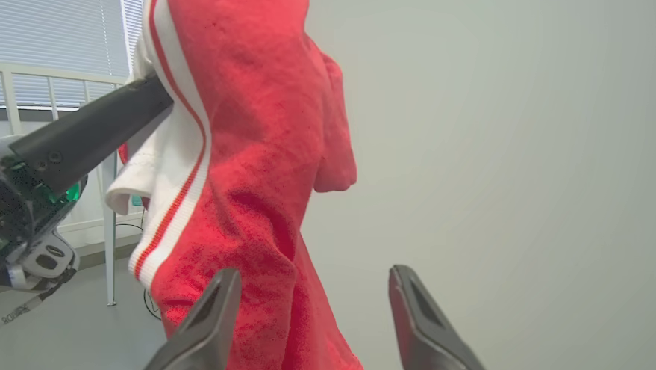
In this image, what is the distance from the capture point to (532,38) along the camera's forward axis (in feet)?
1.908

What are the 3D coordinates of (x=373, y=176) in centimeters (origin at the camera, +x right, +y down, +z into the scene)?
(8.7, -1.4, 72.9)

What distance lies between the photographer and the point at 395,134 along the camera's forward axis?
69.9 cm

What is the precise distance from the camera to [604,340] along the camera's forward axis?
58.7cm

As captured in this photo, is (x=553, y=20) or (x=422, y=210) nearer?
(x=553, y=20)

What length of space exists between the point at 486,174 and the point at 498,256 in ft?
0.472

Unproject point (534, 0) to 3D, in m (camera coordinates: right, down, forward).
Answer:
(0.306, -0.273, 0.574)

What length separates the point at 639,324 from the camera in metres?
0.563

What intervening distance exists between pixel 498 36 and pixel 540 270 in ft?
1.269

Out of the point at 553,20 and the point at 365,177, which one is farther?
the point at 365,177

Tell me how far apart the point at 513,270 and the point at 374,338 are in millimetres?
320

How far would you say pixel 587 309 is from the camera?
1.945 feet

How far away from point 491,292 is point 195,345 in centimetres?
68.5

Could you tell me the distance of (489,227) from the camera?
2.121 ft

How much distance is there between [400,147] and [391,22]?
221mm

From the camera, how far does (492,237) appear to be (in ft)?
2.115

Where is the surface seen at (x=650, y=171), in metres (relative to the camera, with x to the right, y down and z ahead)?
(0.462, -0.019, 0.538)

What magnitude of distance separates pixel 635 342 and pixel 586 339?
6.6cm

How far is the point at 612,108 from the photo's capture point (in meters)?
0.549

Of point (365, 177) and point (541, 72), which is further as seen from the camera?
point (365, 177)

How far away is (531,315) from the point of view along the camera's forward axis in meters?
0.632
